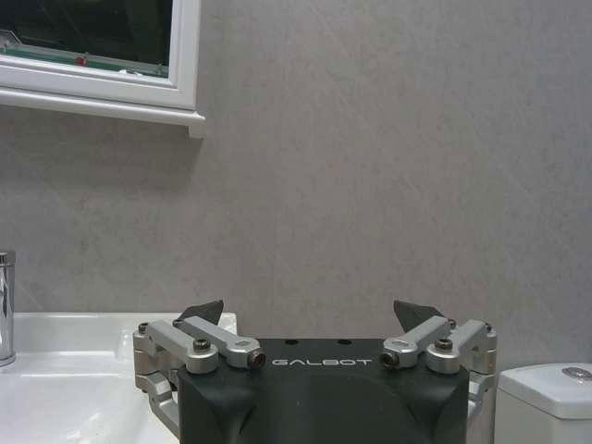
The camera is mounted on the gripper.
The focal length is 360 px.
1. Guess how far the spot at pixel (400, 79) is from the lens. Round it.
86 cm
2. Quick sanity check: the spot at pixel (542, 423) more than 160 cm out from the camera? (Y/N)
N
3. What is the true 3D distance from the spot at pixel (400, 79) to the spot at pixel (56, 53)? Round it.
71 cm
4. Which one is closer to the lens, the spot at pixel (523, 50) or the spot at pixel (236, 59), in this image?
the spot at pixel (236, 59)
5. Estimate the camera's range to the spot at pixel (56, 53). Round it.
61 cm
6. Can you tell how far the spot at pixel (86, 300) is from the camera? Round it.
69 cm
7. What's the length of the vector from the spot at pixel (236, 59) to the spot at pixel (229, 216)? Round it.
33 cm
